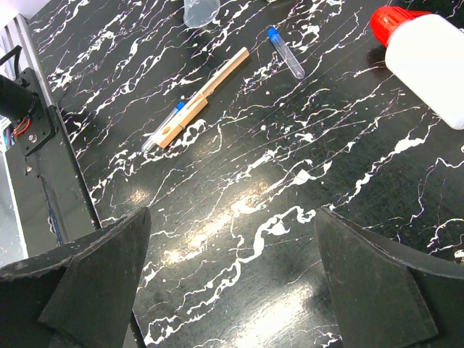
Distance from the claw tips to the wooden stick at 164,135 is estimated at twenty-six centimetres.
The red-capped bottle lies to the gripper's right.
